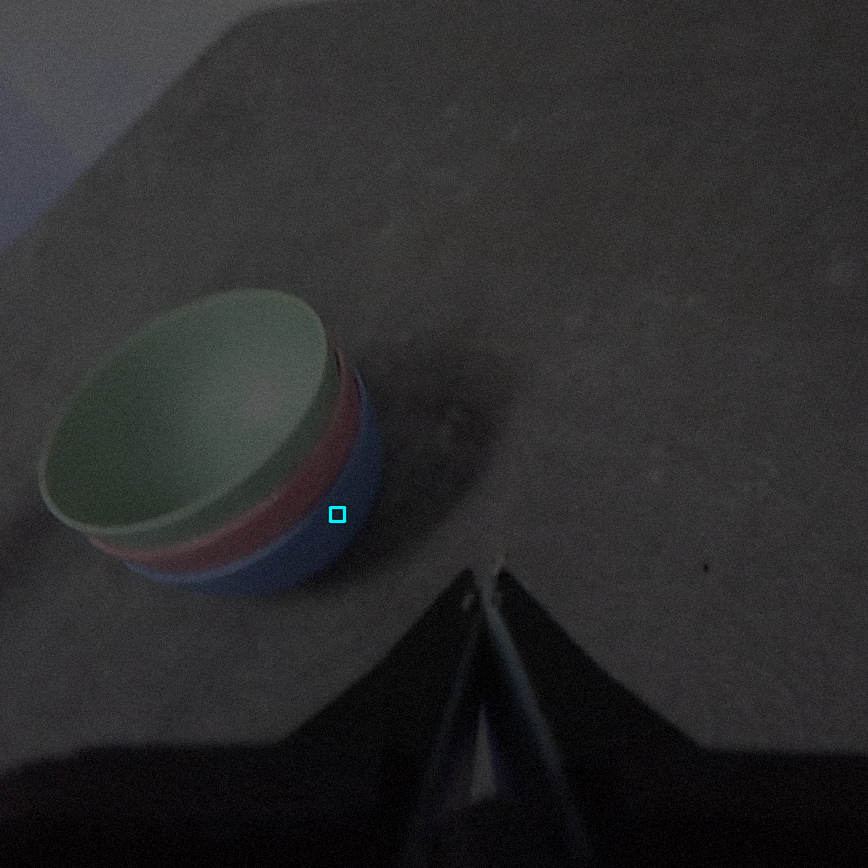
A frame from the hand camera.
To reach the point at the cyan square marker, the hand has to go left.
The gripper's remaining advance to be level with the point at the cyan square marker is 23.7 cm.
